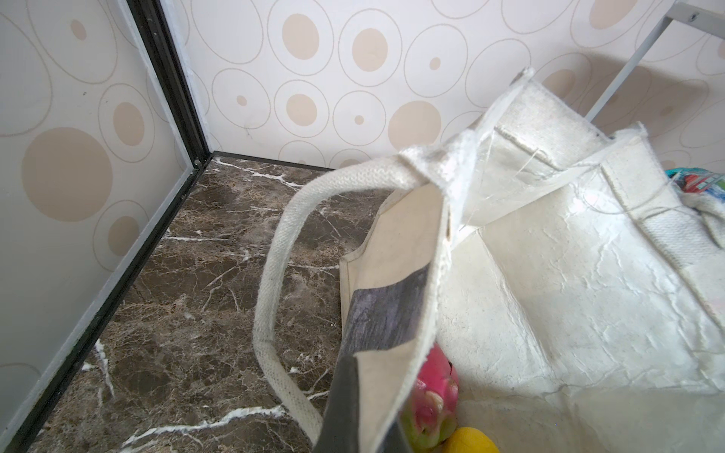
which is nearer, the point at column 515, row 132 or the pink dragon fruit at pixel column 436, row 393 the point at column 515, row 132
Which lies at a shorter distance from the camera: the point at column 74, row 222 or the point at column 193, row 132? the point at column 74, row 222
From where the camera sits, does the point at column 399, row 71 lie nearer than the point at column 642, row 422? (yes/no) no
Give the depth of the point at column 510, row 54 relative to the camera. about 16.3 in
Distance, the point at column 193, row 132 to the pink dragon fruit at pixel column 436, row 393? about 22.0 in
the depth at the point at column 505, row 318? about 11.6 in
